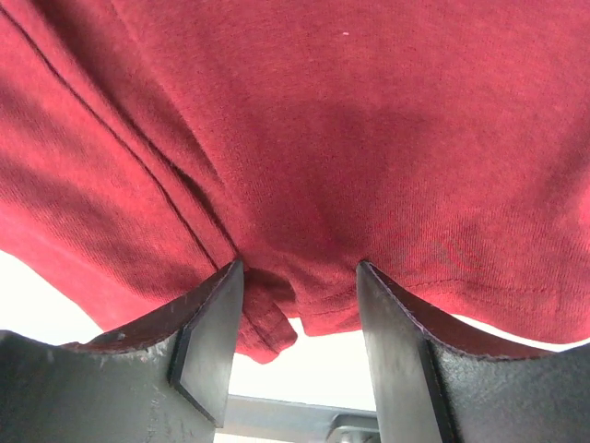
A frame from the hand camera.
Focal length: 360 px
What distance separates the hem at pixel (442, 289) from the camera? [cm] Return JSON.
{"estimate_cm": 14.9}
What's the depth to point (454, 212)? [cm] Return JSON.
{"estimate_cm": 13.1}
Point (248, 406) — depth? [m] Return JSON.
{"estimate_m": 0.294}
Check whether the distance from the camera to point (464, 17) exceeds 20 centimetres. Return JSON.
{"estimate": false}
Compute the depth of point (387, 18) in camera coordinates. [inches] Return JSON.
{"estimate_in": 3.6}
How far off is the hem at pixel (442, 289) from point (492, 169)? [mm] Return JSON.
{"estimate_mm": 54}
